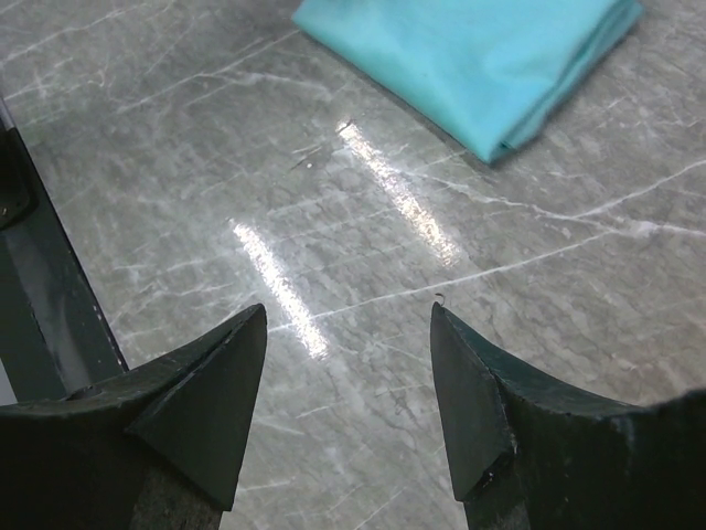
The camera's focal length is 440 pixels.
> I need the distance between the fingertips and the cloth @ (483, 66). (Unit: inches) Answer in a sentence.
That's about 11.9 inches.
